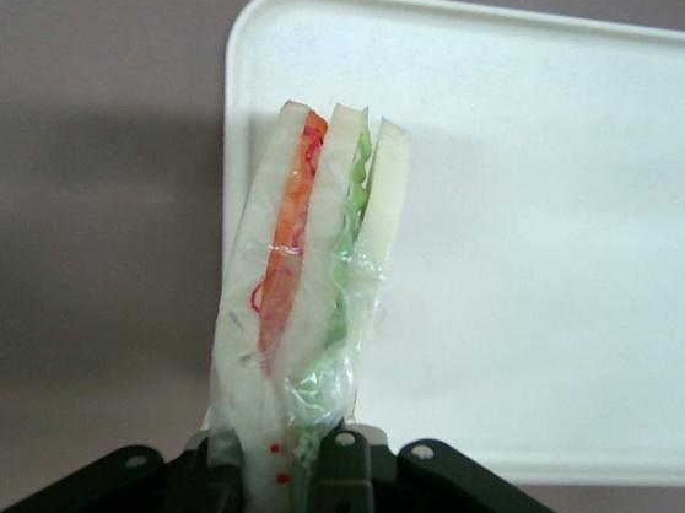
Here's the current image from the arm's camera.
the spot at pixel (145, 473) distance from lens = 9.9 centimeters.
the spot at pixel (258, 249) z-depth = 13.0 centimeters.
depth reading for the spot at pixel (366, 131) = 14.7 centimeters.
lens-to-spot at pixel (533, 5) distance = 21.8 centimeters.
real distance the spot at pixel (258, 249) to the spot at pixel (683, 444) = 33.4 centimeters.
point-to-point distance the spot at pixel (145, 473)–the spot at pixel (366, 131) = 10.8 centimeters.
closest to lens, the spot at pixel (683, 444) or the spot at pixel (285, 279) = The spot at pixel (285, 279).
